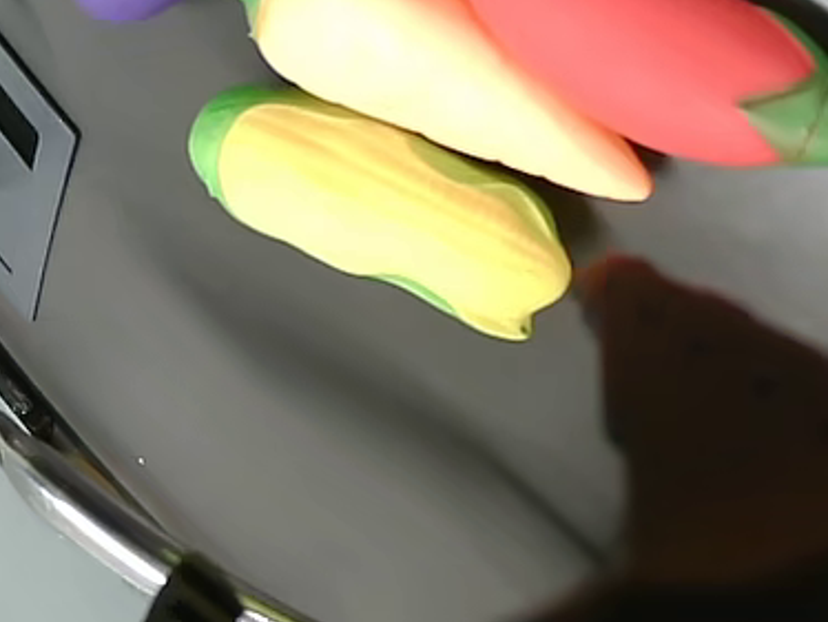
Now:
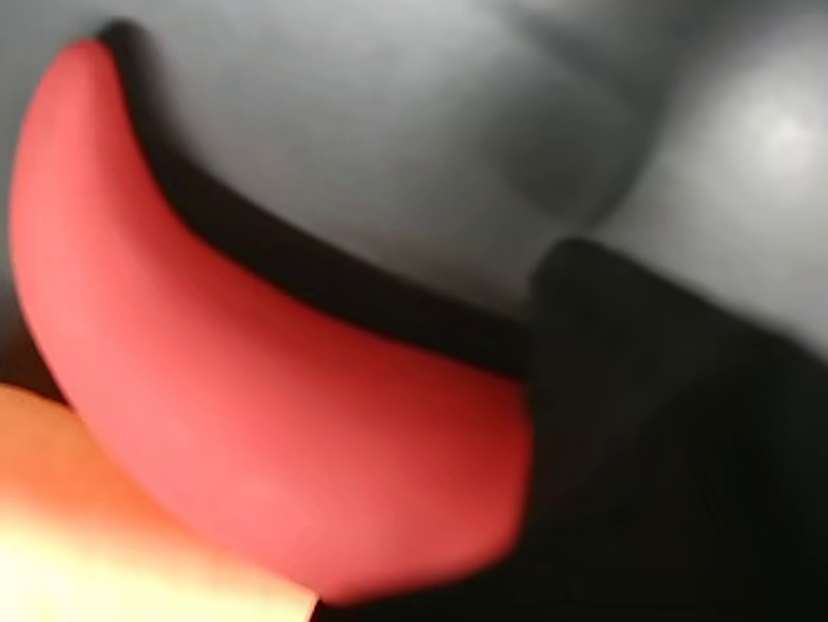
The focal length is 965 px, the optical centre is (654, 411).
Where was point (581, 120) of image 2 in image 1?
out of view
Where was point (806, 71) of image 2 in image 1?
out of view
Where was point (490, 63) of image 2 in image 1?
out of view
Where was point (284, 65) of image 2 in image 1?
out of view
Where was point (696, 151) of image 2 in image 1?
out of view
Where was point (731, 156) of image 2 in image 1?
out of view
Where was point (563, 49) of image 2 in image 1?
out of view
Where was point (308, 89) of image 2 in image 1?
out of view
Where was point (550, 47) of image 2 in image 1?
out of view
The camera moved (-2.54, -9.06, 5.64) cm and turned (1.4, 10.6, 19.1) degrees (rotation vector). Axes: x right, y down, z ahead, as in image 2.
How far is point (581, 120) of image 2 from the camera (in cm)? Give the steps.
Same point in image 1: out of view, so can't triangulate
Depth ~ 12.1 cm
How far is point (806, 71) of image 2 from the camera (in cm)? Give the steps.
Same point in image 1: out of view, so can't triangulate
Depth ~ 11.7 cm
